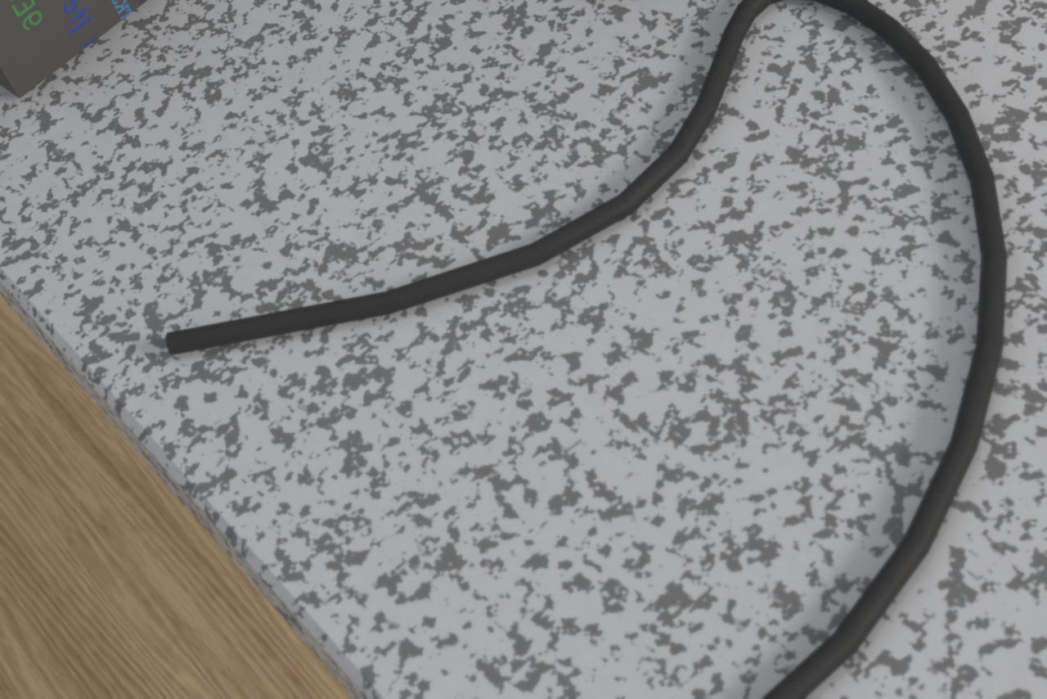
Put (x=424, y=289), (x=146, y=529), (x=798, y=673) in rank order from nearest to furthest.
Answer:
(x=798, y=673), (x=424, y=289), (x=146, y=529)

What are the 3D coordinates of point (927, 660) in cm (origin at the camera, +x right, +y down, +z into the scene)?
(7.0, 5.4, 29.6)

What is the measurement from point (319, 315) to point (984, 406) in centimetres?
14.0

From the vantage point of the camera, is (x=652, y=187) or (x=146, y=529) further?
(x=146, y=529)

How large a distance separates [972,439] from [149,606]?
1054mm

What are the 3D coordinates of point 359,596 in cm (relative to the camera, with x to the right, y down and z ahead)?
(-3.1, 4.7, 32.8)

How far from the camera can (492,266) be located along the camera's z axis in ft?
1.201

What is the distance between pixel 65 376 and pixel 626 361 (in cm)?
117.5

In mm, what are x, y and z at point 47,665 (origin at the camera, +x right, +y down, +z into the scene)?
(-355, 235, 1275)

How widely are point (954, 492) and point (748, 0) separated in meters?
0.142

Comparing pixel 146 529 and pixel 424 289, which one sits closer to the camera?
pixel 424 289

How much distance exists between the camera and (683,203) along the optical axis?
1.221 ft

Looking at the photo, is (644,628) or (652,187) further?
(652,187)

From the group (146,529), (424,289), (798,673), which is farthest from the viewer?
(146,529)

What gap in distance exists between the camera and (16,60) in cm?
43.5

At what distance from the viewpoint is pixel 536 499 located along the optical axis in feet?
1.092

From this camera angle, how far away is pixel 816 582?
30.9 cm

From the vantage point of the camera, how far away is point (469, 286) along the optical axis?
36.7 cm

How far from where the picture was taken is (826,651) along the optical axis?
11.61 inches

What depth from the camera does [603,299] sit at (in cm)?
36.0

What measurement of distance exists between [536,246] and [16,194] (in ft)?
0.454

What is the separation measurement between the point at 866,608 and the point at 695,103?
13.4 centimetres

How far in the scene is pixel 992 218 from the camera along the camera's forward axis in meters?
0.345
